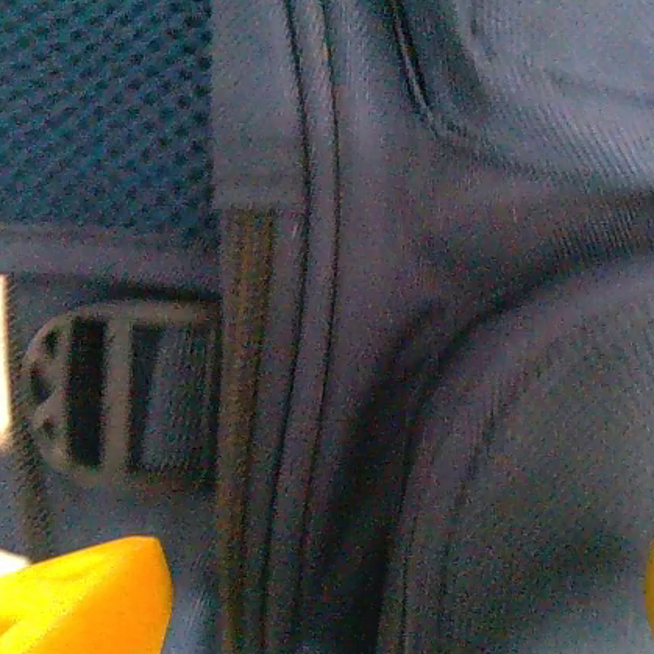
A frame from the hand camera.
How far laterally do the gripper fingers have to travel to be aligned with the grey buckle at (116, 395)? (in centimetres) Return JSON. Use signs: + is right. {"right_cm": -5.4}
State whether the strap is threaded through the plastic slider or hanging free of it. Threaded through it
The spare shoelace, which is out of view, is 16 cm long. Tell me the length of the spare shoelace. The spare shoelace is 16 cm long.
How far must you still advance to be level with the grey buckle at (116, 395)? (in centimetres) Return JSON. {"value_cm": 2.8}
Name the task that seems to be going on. Handling a dark fabric bag
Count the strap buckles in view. One
